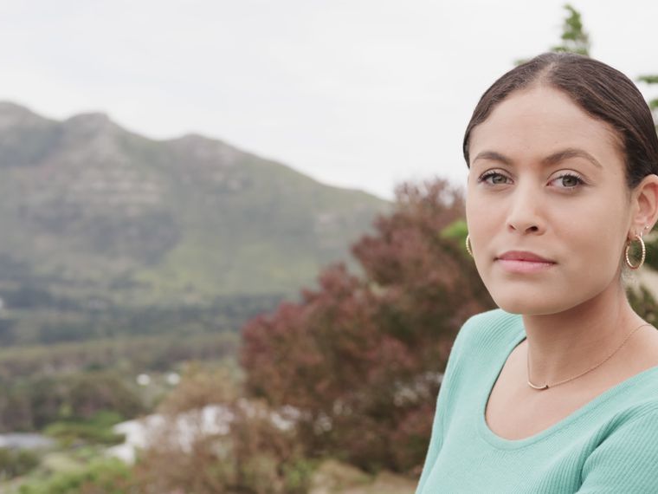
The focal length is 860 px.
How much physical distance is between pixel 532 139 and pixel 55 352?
6968 centimetres

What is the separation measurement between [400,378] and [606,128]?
9.74m

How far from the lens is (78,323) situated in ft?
261

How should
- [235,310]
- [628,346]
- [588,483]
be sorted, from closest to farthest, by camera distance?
1. [588,483]
2. [628,346]
3. [235,310]

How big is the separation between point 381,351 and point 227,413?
6.85 feet

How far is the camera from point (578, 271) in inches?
53.4

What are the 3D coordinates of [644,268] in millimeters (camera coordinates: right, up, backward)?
(3491, -235, -9341)

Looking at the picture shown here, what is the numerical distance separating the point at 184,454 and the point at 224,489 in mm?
640

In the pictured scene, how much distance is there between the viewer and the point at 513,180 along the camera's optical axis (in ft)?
4.64

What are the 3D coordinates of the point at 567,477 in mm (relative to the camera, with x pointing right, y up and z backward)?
(361, -350, -1284)

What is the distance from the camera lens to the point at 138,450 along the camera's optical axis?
11.4 m

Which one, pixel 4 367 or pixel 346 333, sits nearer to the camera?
pixel 346 333

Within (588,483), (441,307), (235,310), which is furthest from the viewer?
(235,310)

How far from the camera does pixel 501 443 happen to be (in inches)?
60.0

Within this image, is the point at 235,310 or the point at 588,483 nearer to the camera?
the point at 588,483

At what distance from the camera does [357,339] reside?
1157 centimetres

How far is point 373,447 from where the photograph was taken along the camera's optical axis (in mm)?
11430

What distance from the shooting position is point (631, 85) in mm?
1413

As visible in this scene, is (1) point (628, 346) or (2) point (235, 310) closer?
(1) point (628, 346)

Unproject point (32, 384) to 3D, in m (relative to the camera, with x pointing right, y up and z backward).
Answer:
(-17.29, -8.02, -51.31)

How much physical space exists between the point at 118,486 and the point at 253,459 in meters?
2.36

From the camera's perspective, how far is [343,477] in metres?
11.4

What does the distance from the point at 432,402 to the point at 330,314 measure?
238 cm
